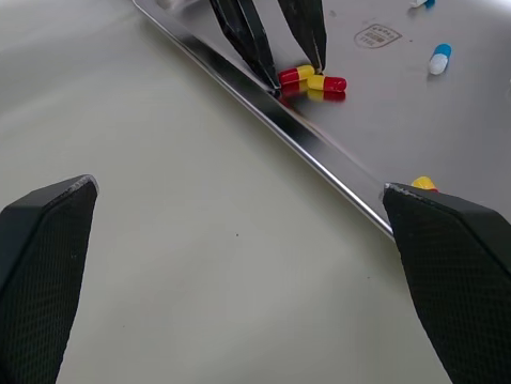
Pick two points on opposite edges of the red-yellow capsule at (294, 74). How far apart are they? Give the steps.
Real size ≈ 1.8 cm
Edge pixels: (279, 79), (313, 70)
Size in the image = sqrt((313 - 279)^2 + (79 - 70)^2) = 35 px
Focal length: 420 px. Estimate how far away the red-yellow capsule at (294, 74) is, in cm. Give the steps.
Depth = focal length * real size / size in the image = 420 * 1.8 / 35 = 21.6 cm
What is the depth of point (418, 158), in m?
0.172
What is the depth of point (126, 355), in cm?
14.5
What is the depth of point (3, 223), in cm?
6.9
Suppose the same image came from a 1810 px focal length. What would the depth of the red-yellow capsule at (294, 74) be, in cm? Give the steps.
Depth = focal length * real size / size in the image = 1810 * 1.8 / 35 = 93.1 cm
